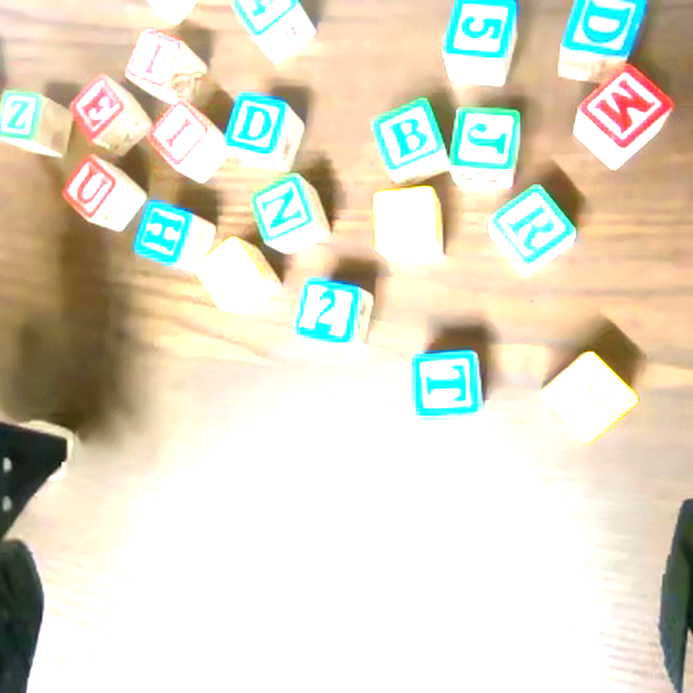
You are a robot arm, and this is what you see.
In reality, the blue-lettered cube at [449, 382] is 3.2cm wide.
